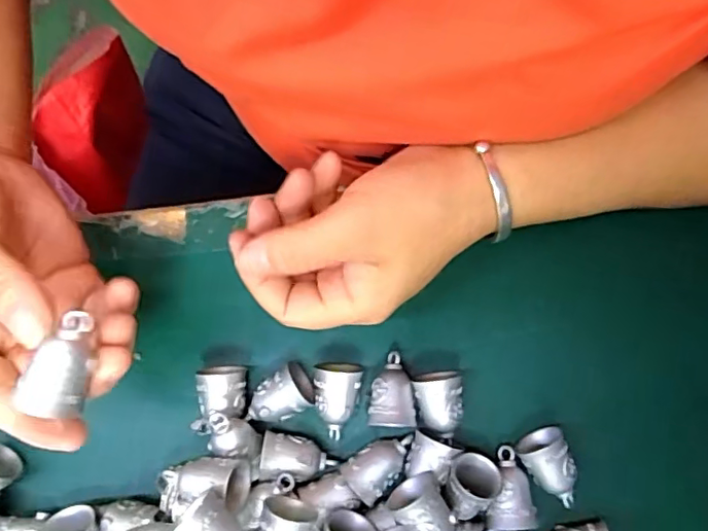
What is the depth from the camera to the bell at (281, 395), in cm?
28.5
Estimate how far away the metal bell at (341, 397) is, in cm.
28.8
